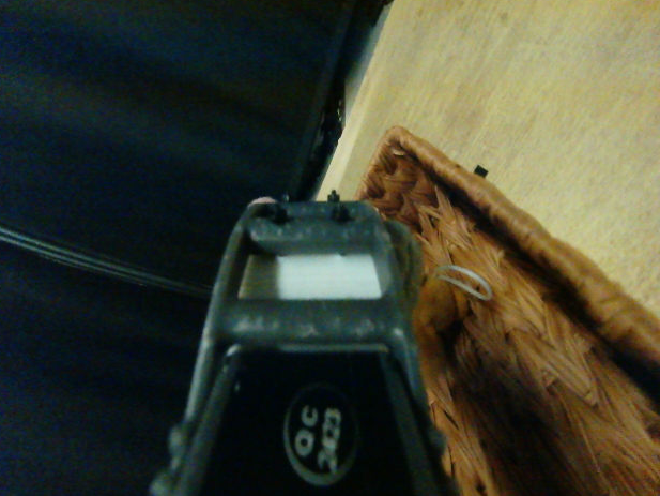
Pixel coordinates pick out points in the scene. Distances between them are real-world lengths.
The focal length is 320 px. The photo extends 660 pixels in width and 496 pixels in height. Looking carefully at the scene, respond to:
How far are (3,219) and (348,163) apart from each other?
527 millimetres

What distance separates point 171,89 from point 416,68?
331mm

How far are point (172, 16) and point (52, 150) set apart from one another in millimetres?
255

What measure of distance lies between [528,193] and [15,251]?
0.65 meters

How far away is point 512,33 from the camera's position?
0.21 m

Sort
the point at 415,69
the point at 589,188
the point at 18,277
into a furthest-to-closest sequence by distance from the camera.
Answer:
1. the point at 18,277
2. the point at 415,69
3. the point at 589,188

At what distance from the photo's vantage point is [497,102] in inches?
8.44

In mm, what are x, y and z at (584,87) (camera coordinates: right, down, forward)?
(139, -88, 162)

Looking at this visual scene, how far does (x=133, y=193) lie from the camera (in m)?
0.43

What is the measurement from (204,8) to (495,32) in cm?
36.2

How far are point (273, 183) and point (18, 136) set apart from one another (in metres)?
0.37

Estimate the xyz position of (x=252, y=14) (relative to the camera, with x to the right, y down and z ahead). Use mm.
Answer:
(-108, -327, 379)

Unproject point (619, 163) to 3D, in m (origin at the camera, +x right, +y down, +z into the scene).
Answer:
(0.136, -0.040, 0.143)

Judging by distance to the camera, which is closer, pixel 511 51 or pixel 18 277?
pixel 511 51

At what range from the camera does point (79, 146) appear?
15.02 inches

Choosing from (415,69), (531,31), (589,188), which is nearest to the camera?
(589,188)

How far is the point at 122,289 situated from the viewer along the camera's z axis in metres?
0.49

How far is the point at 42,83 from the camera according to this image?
1.116 ft

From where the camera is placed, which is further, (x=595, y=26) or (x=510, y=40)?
(x=510, y=40)

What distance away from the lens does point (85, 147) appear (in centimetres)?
38.4

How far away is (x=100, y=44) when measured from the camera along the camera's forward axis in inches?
13.46

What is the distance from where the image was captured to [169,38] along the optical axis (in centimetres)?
36.0

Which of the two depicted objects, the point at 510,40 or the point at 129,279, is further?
the point at 129,279
